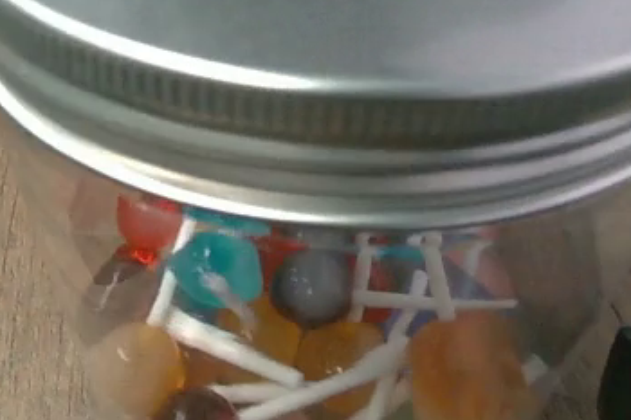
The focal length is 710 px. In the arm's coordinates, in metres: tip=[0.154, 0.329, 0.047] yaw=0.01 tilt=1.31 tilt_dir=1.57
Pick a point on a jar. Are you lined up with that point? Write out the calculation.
Jar: at (354, 35)
Where the gripper would land if it went straight down: (276, 374)
Error right in the picture ~ 0.004 m
Error up in the picture ~ -0.008 m (as if seen from straight overhead; perspective puts the point's pixel above the landing spot)
Picture right, in the arm's axes = (cos(yaw), sin(yaw)) = (cos(0.01), sin(0.01)) = (1.000, 0.010)
Picture up, in the arm's axes = (-sin(yaw), cos(yaw)) = (-0.010, 1.000)
Move = error right * picture right + error up * picture up = 0.004 * (1.000, 0.010) + (-0.008) * (-0.010, 1.000) = (0.004, -0.008) m
Target = tip + move = (0.154, 0.329) + (0.004, -0.008) = (0.158, 0.321) m
Distance to move = sqrt(0.004**2 + (-0.008)**2) = 0.009 m
Lined up (within 0.02 m)? 0.009 < 0.02, so yes
